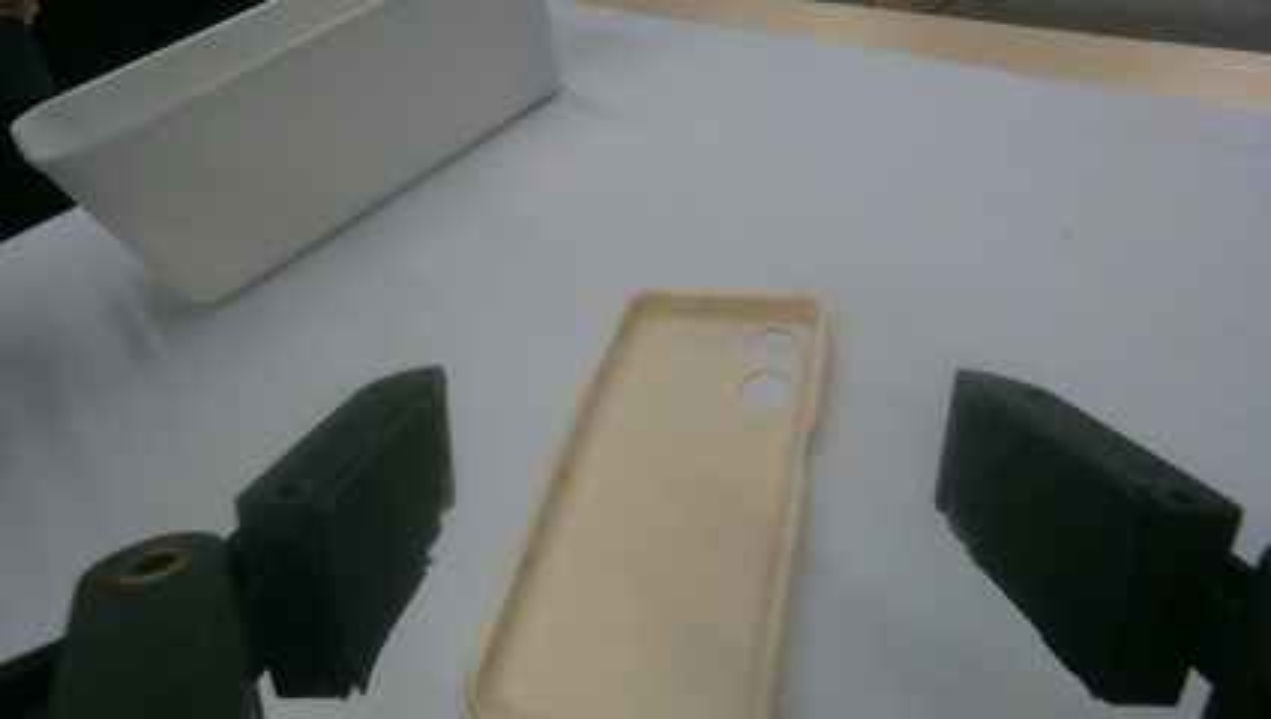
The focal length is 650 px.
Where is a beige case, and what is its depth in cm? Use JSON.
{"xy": [636, 621], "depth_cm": 18.5}
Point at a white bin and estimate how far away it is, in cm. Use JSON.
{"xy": [232, 145], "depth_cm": 30.7}
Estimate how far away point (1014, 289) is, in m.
0.24
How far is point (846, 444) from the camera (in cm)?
21.0
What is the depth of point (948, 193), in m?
0.28
